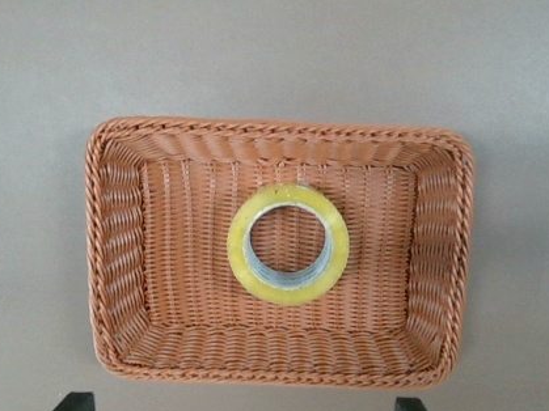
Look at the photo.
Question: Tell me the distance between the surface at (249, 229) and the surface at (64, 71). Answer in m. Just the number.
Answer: 0.240

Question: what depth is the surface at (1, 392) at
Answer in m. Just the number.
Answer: 0.543

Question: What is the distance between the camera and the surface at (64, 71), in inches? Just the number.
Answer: 19.8

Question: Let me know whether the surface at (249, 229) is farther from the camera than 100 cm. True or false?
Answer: false

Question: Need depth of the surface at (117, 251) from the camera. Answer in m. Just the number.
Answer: 0.486

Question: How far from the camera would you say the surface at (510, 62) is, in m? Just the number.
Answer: 0.502

